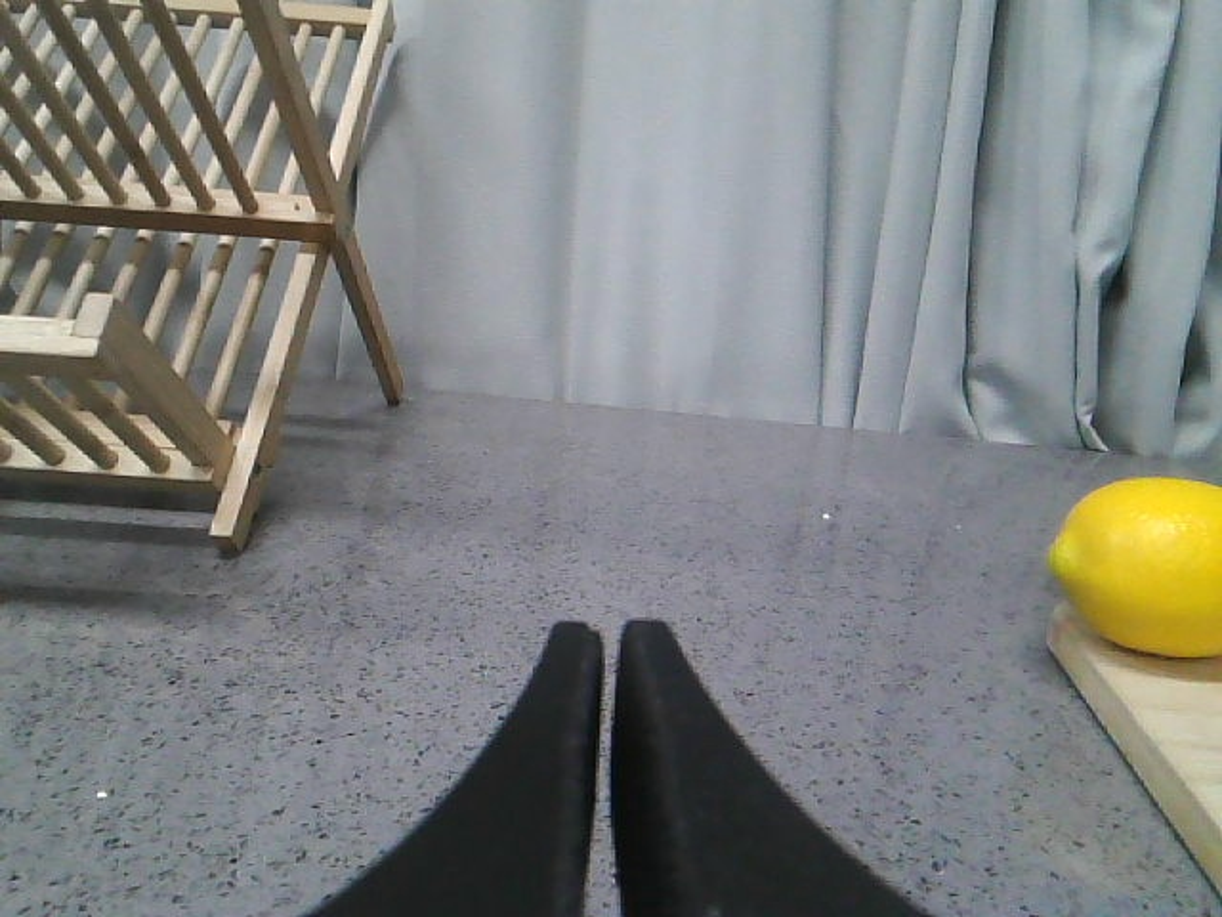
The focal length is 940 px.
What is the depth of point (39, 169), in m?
0.556
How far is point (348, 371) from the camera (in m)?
0.734
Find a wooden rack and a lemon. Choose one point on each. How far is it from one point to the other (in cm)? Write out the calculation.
Wooden rack: at (176, 161), depth ~ 46.7 cm
Lemon: at (1135, 554), depth ~ 32.8 cm
Offset across the image ~ 43.1 cm
Depth offset = 46.7 - 32.8 = 13.9 cm
Straight-line distance = sqrt(offset across the image**2 + depth offset**2) = sqrt(43.1**2 + 13.9**2) = 45.3 cm
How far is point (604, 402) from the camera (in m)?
0.733
